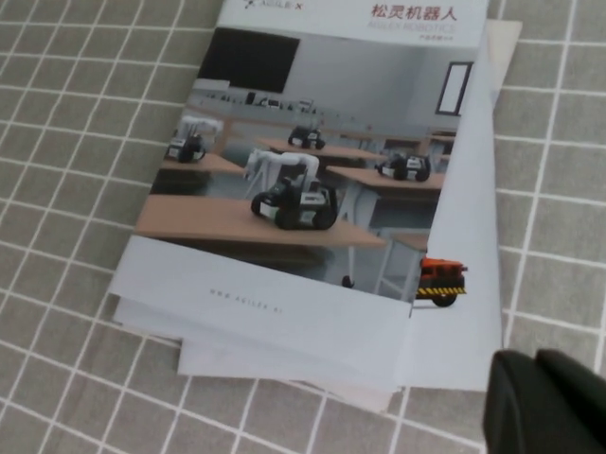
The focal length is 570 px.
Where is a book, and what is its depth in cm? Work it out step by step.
Position in the image: (312, 245)
Opposite edges: (145, 203), (494, 205)
Apparent size = sqrt((494 - 145)^2 + (205 - 203)^2) = 349 px
True size: about 25.7 cm
Depth = focal length * true size / apparent size = 570 * 25.7 / 349 = 42.0 cm
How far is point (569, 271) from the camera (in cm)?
34.9
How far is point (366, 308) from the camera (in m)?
0.36
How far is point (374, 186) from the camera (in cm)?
39.4
